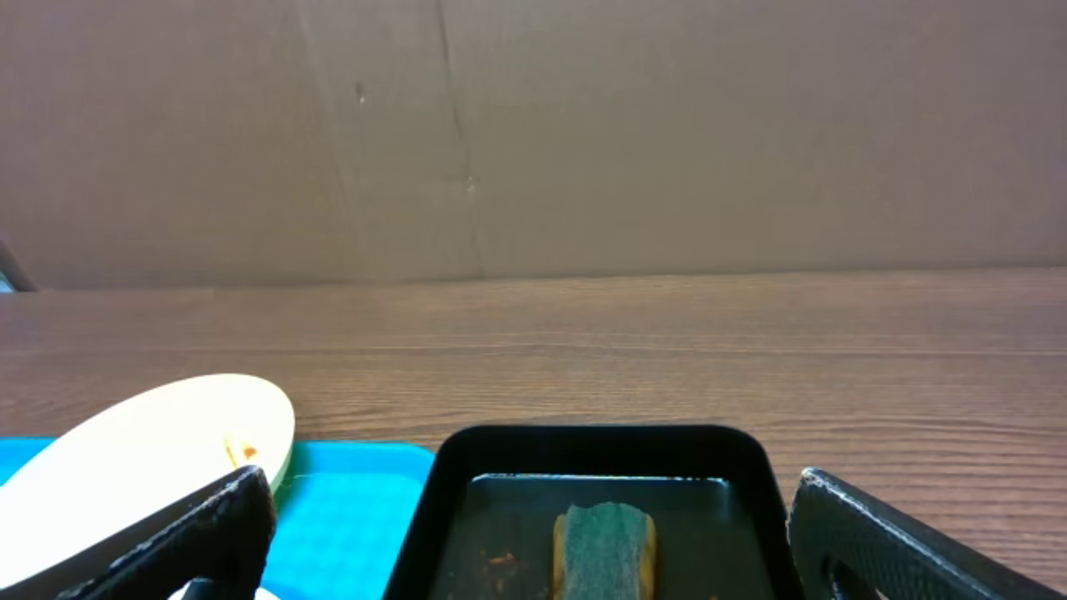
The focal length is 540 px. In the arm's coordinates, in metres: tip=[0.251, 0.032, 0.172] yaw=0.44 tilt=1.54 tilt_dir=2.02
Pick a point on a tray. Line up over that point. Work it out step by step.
Tray: at (350, 489)
Spot straight below the gripper: below the image
Error right in the image ≈ -0.138 m
Error up in the image ≈ 0.192 m
Image right, in the arm's axes = (cos(yaw), sin(yaw)) = (cos(0.44), sin(0.44)) = (0.905, 0.426)
Image up, in the arm's axes = (-sin(yaw), cos(yaw)) = (-0.426, 0.905)
Move = error right × image right + error up × image up = -0.138 × (0.905, 0.426) + 0.192 × (-0.426, 0.905) = (-0.207, 0.115) m
Goal = tip + move = (0.251, 0.032) + (-0.207, 0.115) = (0.044, 0.147) m
Length of the move = √((-0.207)² + 0.115²) = 0.237 m
Already lined up (within 0.02 m)? 0.237 ≥ 0.02, so no
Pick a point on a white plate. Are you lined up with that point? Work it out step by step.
White plate: at (142, 455)
Spot straight below the gripper: below the image
Error right in the image ≈ -0.300 m
Error up in the image ≈ 0.224 m
Image right, in the arm's axes = (cos(yaw), sin(yaw)) = (cos(0.44), sin(0.44)) = (0.905, 0.426)
Image up, in the arm's axes = (-sin(yaw), cos(yaw)) = (-0.426, 0.905)
Move = error right × image right + error up × image up = -0.300 × (0.905, 0.426) + 0.224 × (-0.426, 0.905) = (-0.367, 0.075) m
Goal = tip + move = (0.251, 0.032) + (-0.367, 0.075) = (-0.116, 0.107) m
Length of the move = √((-0.367)² + 0.075²) = 0.375 m
Lined up (within 0.02 m)? 0.375 ≥ 0.02, so no
